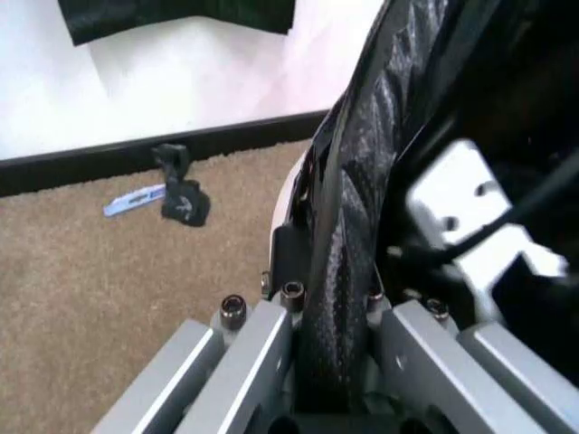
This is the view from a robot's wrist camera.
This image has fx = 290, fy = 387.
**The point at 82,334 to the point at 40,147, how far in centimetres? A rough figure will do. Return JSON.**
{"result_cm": 24}

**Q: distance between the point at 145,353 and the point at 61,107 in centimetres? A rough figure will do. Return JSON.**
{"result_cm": 30}

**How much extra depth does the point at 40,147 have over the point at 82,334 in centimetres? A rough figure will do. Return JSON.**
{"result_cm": 6}

